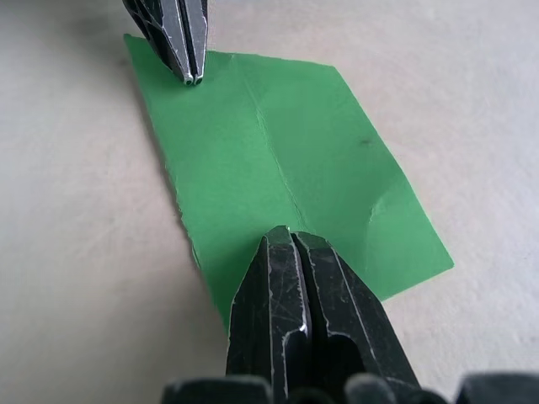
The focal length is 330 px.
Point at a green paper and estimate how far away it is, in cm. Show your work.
Position in the image: (270, 145)
Endpoints: (176, 196), (370, 125)
Apparent size = √((370 - 176)² + (196 - 125)²) = 207 px
Real size ≈ 7.9 cm
Distance = focal length × real size / apparent size = 330 × 7.9 / 207 = 12.6 cm
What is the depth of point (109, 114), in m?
0.129
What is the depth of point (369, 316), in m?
0.063
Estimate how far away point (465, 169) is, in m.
0.120
